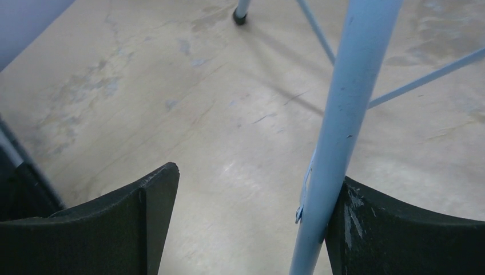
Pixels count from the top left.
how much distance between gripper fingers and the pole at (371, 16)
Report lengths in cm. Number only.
10.1
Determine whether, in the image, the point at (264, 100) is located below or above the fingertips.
above
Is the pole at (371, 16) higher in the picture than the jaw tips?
yes
